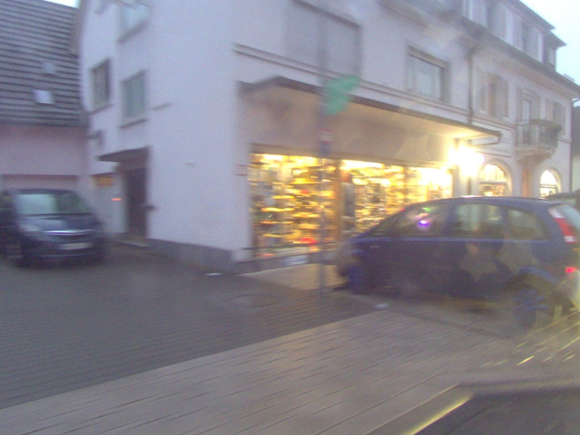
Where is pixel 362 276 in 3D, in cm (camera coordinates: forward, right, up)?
(711, 118, -92)

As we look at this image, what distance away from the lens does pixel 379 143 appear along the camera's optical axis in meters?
11.8

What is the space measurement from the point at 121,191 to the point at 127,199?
0.29 metres

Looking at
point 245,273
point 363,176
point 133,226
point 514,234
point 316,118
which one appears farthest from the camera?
point 133,226

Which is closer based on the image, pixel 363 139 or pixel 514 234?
pixel 514 234

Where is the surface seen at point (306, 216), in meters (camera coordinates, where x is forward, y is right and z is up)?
(12.52, 0.47, 0.02)

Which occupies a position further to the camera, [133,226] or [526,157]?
[526,157]

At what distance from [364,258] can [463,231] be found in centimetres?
165

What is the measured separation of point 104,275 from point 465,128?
35.8 feet

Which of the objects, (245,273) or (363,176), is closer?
(245,273)

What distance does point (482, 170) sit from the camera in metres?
16.0

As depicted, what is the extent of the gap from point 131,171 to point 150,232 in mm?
2475

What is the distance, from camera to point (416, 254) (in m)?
6.44

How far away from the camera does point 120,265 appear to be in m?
9.13

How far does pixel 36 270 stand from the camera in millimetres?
8496

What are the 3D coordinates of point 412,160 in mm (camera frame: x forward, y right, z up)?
(12899, 3641, 1634)

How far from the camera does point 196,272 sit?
28.4 feet

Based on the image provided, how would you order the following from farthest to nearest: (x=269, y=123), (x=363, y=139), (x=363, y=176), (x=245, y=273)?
(x=363, y=176) > (x=363, y=139) > (x=269, y=123) > (x=245, y=273)

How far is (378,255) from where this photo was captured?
6965mm

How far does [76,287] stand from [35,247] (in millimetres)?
2259

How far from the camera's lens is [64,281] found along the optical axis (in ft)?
25.2

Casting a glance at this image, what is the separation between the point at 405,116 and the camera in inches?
443

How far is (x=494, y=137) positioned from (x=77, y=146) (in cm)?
1547
